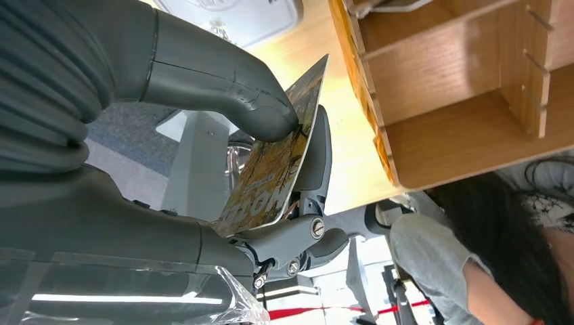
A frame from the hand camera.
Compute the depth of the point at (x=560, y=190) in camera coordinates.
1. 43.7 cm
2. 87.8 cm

1.

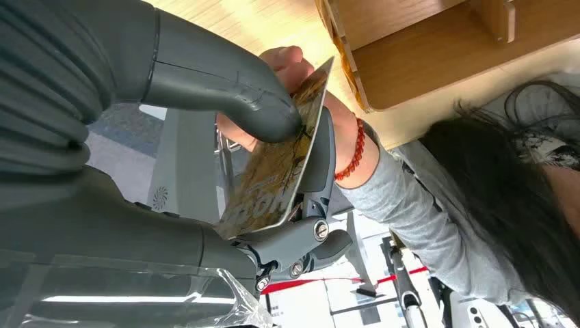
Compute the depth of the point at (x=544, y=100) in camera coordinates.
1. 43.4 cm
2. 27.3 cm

1.

